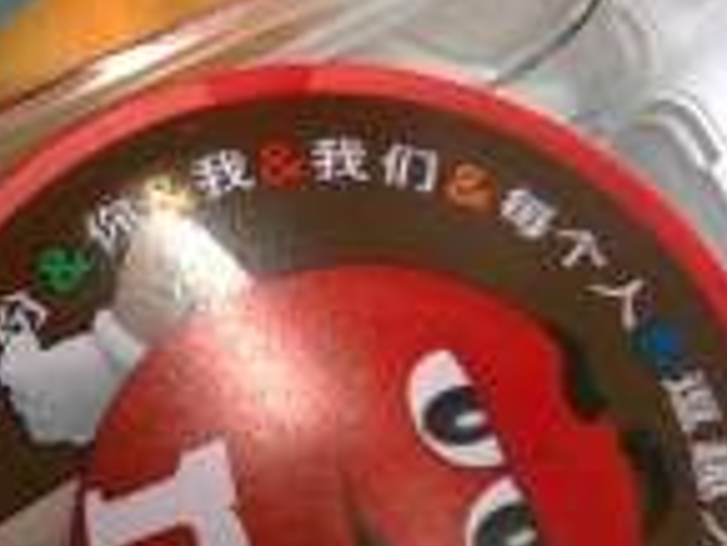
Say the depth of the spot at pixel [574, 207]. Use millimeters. 68 millimeters.
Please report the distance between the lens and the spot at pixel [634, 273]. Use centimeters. 6.7 centimeters.
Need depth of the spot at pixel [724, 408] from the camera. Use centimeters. 6.7 centimeters.
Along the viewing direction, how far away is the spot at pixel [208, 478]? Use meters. 0.059 meters.
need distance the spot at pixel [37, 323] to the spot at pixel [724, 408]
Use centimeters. 4.0 centimeters.
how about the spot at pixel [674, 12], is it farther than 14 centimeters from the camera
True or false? True.
